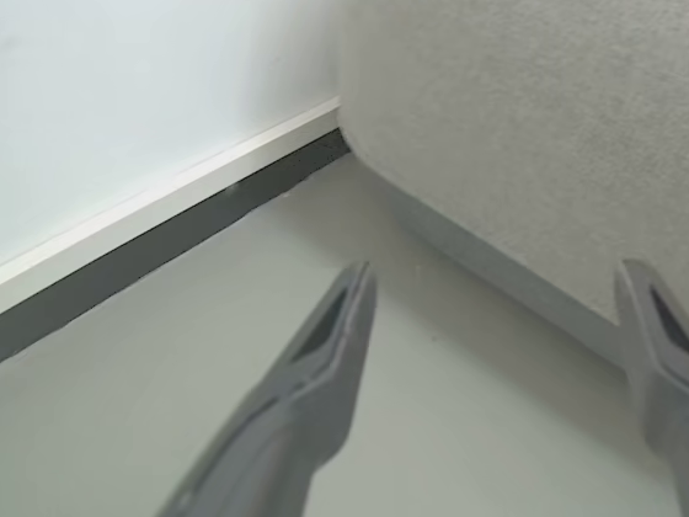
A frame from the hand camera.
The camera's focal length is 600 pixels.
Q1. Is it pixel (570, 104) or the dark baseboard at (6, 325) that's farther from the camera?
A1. the dark baseboard at (6, 325)

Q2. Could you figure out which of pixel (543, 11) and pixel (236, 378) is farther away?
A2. pixel (236, 378)

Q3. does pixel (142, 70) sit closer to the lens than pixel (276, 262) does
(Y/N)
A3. Y

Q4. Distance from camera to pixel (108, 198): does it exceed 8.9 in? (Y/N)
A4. Y

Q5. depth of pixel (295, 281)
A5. 20.3 in

